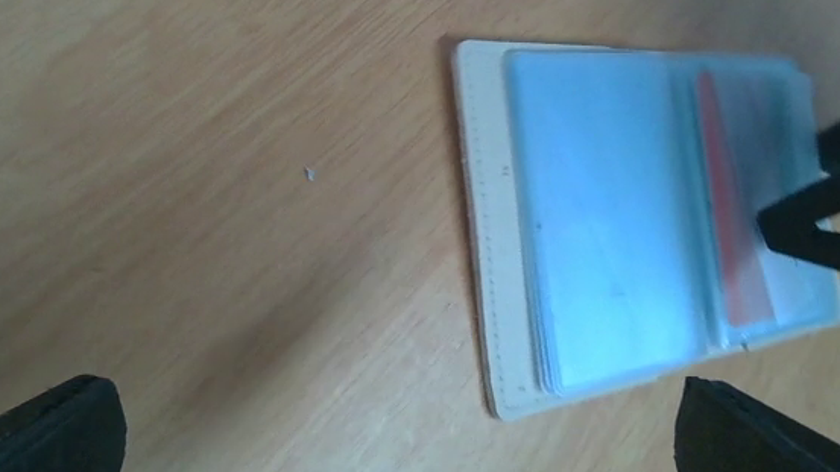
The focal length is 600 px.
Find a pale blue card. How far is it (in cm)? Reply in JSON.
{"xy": [605, 237], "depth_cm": 17.9}
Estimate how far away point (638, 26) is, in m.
0.199
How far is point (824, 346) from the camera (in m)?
0.224
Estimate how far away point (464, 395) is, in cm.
15.7
